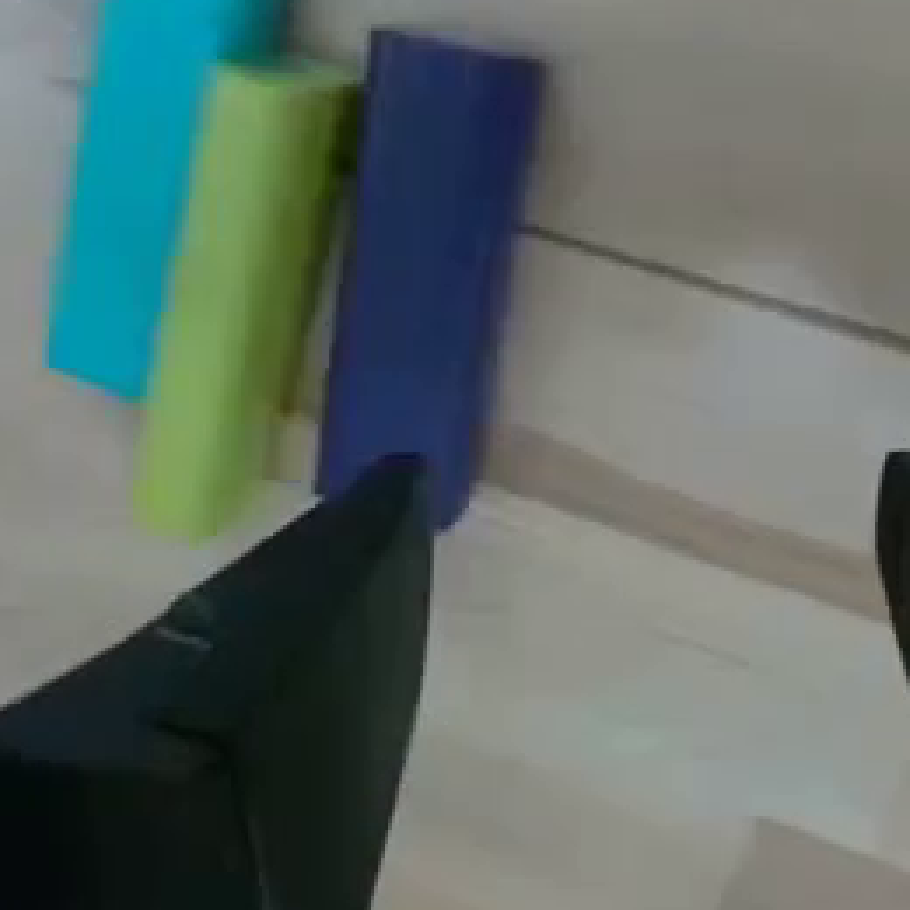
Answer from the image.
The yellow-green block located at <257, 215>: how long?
7.5 centimeters.

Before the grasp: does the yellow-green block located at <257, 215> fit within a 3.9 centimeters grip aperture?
Yes.

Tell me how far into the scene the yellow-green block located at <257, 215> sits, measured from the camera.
16.5 centimeters.

